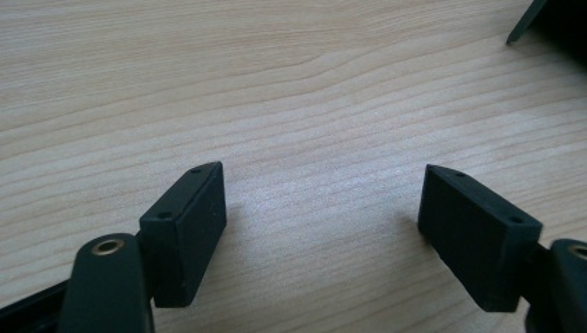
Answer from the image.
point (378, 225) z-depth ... 11cm.
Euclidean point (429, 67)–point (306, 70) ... 6cm.
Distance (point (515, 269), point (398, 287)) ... 4cm.
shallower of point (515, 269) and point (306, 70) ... Point (515, 269).
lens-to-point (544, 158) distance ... 12cm.
